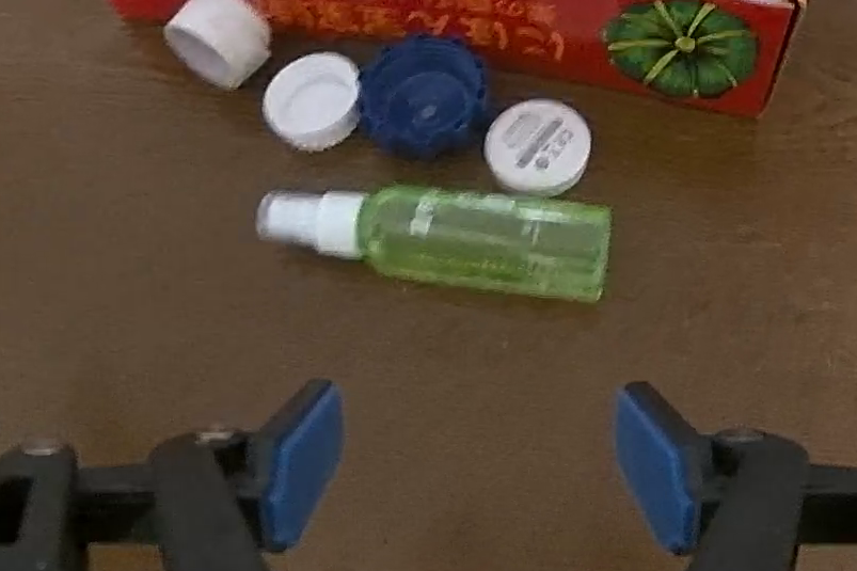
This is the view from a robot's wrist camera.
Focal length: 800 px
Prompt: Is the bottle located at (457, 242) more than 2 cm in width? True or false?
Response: True

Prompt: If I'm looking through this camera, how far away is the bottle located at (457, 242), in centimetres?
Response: Estimated at 27.4 cm.

